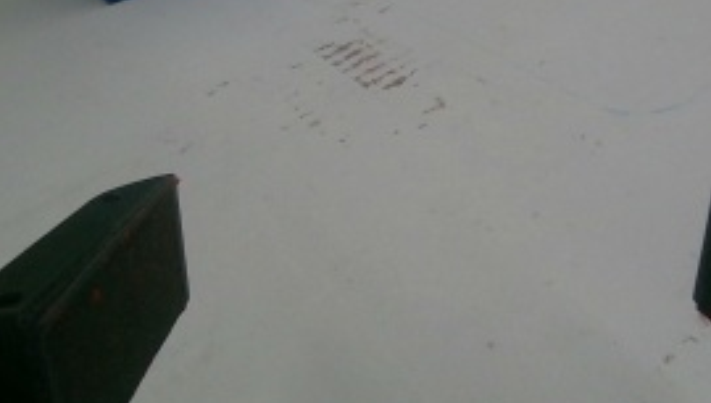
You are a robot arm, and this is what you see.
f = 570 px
**Question:** For this image, determine the depth of the surface at column 130, row 11. Report lengths in centimeters.
**Answer:** 51.1 cm

**Question:** Say the depth of the surface at column 198, row 143. Report lengths in centimeters.
**Answer:** 35.3 cm

**Question:** Work out how far the surface at column 617, row 393 is from the surface at column 485, row 312. Report lengths in centimeters.
**Answer:** 5.9 cm

**Question:** I need to know which is nearer the camera, the surface at column 657, row 193 or the surface at column 138, row 269.
**Answer:** the surface at column 138, row 269

**Question:** Find the depth of the surface at column 485, row 312. Report lengths in centimeters.
**Answer:** 24.5 cm

